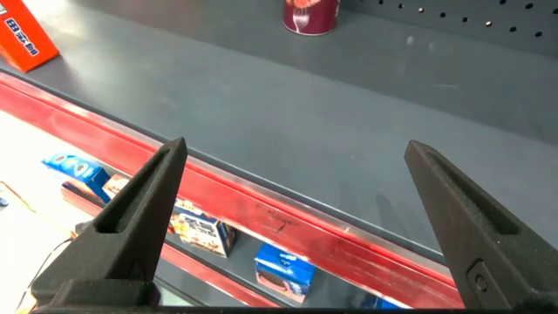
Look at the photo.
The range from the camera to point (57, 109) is 274 mm.
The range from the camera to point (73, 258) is 67 mm.
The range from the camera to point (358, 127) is 250 mm.
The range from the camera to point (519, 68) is 296 mm.
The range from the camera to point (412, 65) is 299 mm.
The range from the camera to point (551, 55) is 335 mm.
